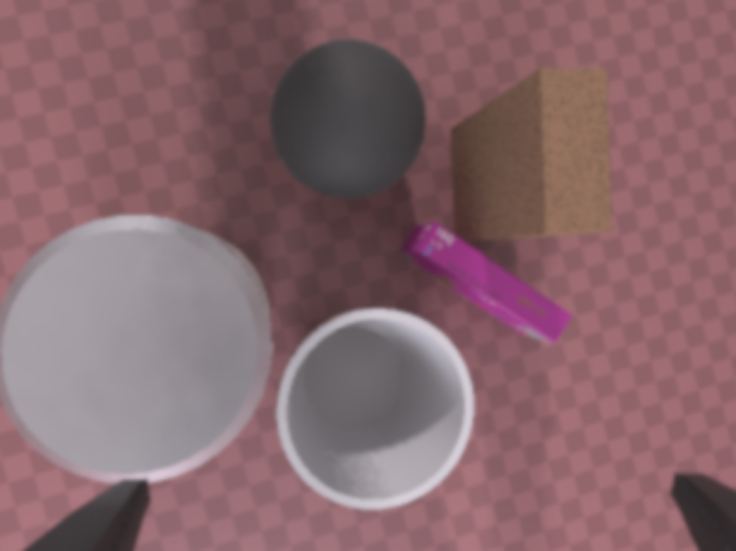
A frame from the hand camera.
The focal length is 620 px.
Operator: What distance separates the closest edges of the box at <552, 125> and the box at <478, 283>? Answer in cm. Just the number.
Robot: 0.5
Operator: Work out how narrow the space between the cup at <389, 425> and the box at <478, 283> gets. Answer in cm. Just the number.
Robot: 2.6
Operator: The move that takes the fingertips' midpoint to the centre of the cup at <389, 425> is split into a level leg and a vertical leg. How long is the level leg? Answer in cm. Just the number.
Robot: 1.6
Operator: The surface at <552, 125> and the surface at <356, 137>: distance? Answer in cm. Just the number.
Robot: 6.8
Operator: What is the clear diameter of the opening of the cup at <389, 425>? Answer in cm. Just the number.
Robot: 6.6
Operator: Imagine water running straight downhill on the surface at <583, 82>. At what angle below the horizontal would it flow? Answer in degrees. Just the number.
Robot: 2
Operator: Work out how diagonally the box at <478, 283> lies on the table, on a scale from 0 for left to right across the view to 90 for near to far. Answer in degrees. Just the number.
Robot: 33
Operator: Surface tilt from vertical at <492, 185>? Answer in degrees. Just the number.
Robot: 0
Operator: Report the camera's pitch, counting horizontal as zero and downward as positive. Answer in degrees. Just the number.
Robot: 80
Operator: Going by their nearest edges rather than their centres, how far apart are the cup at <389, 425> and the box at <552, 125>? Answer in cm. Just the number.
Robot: 4.3
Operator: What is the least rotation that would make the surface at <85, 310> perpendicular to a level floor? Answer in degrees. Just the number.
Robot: 90
